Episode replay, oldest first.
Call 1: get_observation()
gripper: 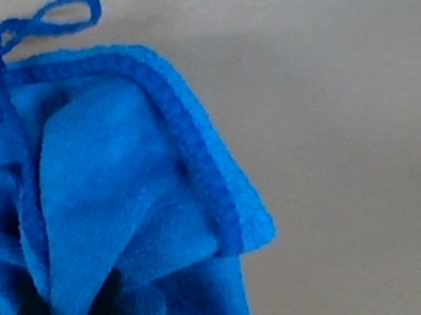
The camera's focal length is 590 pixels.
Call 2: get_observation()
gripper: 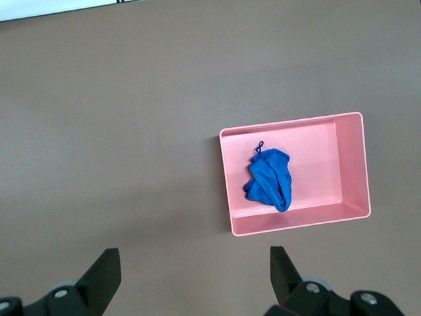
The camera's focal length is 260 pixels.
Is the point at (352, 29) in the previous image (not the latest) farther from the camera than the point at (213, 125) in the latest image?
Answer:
No.
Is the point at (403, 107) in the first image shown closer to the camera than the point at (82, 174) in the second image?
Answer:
Yes.
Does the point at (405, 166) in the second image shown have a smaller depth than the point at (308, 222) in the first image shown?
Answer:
No.
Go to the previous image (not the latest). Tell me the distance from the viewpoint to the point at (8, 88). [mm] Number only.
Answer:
172
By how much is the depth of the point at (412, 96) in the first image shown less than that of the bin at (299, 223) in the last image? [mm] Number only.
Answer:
357
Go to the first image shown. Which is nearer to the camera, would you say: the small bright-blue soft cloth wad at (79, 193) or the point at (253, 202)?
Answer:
small bright-blue soft cloth wad at (79, 193)
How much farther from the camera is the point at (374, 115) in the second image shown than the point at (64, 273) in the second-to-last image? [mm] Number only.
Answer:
519
